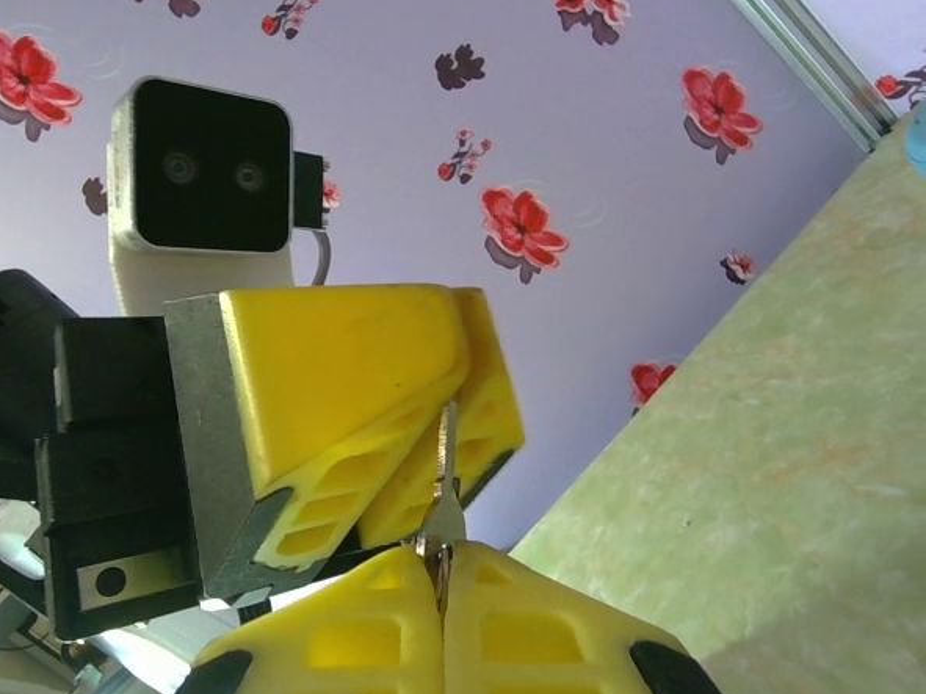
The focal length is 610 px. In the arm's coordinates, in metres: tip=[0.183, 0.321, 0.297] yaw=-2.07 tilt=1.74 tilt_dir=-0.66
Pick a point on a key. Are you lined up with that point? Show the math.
Key: pixel (444, 503)
Spot straight below the gripper: (440, 578)
Gap right in the image: about 0.008 m
Gap up in the image: about 0.002 m
Image right, in the arm's axes = (cos(yaw), sin(yaw)) = (cos(-2.07), sin(-2.07)) = (-0.479, -0.878)
Image up, in the arm's axes = (-sin(yaw), cos(yaw)) = (0.878, -0.479)
Move = gap right * image right + gap up * image up = 0.008 * (-0.479, -0.878) + 0.002 * (0.878, -0.479) = (-0.002, -0.008) m
New position = tip + move = (0.183, 0.321) + (-0.002, -0.008) = (0.181, 0.313) m
Length of the move = sqrt((-0.002)^2 + (-0.008)^2) = 0.008 m
Lined up (within 0.02 m)? 0.008 < 0.02, so yes
